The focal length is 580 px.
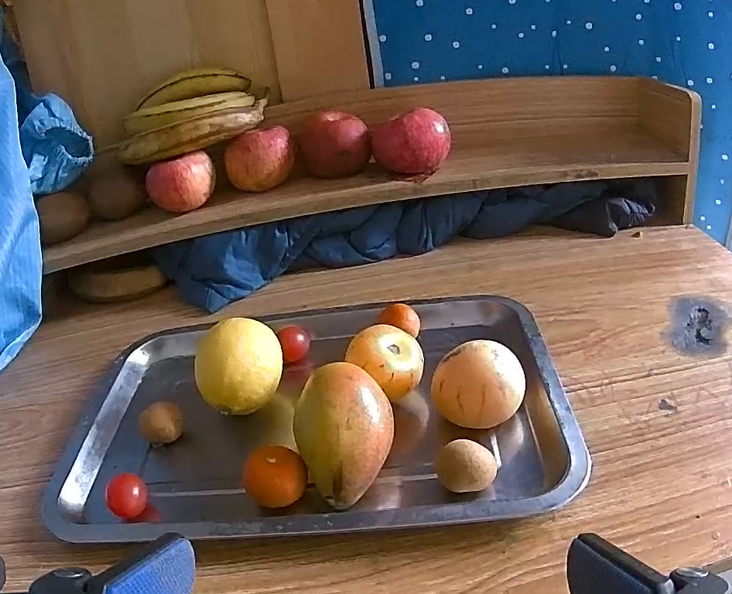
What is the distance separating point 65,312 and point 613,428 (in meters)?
0.508

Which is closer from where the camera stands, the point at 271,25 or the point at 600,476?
the point at 600,476

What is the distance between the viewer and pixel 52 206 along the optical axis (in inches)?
19.87

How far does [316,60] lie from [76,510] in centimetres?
45.3

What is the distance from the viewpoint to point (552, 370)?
0.335 meters

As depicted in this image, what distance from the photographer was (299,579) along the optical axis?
0.244 m

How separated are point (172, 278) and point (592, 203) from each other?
15.78 inches

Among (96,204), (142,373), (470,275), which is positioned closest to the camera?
(142,373)

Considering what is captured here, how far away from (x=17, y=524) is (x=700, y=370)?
0.449 meters

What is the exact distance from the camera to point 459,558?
0.245m

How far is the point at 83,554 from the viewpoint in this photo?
0.266 meters

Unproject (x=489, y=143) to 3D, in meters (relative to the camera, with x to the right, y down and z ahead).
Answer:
(0.125, -0.161, 0.577)

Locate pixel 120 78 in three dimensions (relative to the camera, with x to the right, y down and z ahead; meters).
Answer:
(-0.251, -0.236, 0.536)

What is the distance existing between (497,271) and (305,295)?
0.161 metres

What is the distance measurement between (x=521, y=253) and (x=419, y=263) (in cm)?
9.3

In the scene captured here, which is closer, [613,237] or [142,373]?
[142,373]

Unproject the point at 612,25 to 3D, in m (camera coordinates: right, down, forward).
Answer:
(0.257, -0.304, 0.537)

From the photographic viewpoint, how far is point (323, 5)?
517mm

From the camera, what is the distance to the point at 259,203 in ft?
1.669

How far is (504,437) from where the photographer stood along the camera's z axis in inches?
12.18

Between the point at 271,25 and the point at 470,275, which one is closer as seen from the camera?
the point at 470,275

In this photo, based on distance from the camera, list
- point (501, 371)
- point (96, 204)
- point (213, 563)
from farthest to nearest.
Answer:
point (96, 204), point (501, 371), point (213, 563)

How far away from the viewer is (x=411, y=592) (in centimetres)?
23.2
